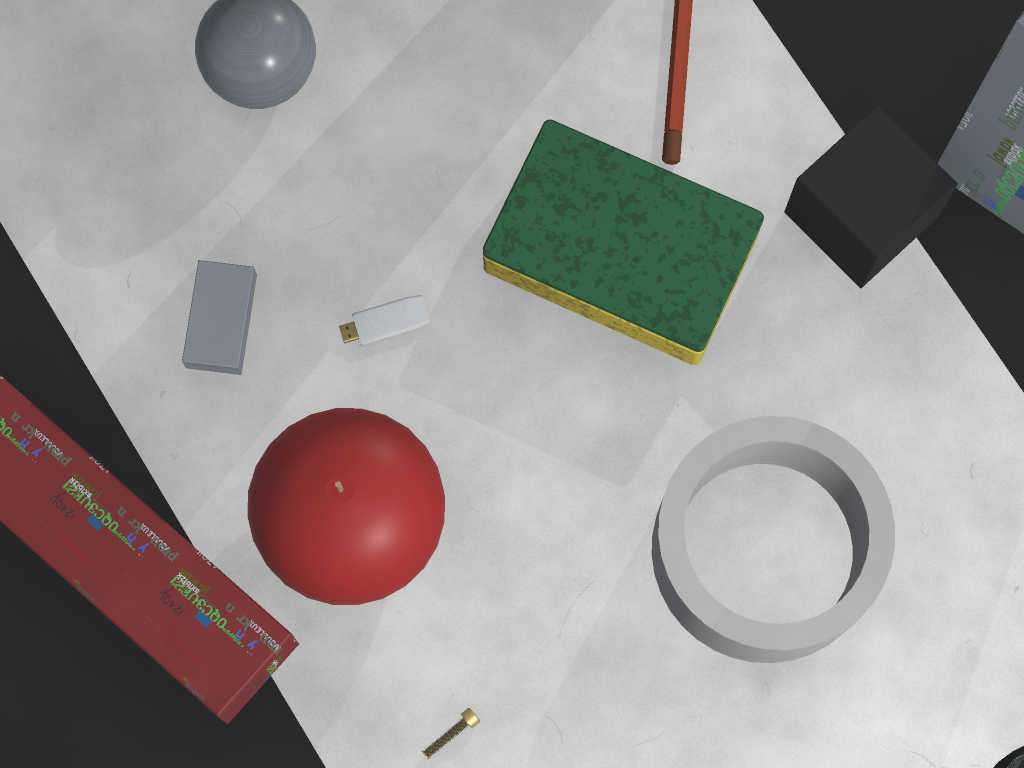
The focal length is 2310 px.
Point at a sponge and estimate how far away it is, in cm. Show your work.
Pixel: (621, 241)
Edge pixels: (510, 191), (732, 290)
Span in pixels = sqrt((732 - 510)^2 + (290 - 191)^2) = 243 px
True span: about 10.5 cm
Distance from the camera = focal length * true span / span in pixels = 2310 * 10.5 / 243 = 99.8 cm
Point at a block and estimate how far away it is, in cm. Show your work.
Pixel: (219, 317)
Edge pixels: (211, 370), (227, 264)
Span in pixels = sqrt((227 - 211)^2 + (370 - 264)^2) = 107 px
True span: about 4.8 cm
Distance from the camera = focal length * true span / span in pixels = 2310 * 4.8 / 107 = 103.6 cm
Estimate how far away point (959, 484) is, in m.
0.999
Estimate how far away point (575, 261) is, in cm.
99.1
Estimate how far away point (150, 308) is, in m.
1.017
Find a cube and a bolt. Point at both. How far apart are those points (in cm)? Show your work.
Cube: at (869, 196), depth: about 97.8 cm
Bolt: at (450, 733), depth: about 96.9 cm
Difference across the image: about 28.8 cm
Depth difference = 97.8 - 96.9 = 0.9 cm
Total distance = sqrt(difference across the image^2 + depth difference^2) = sqrt(28.8^2 + 0.9^2) = 28.8 cm
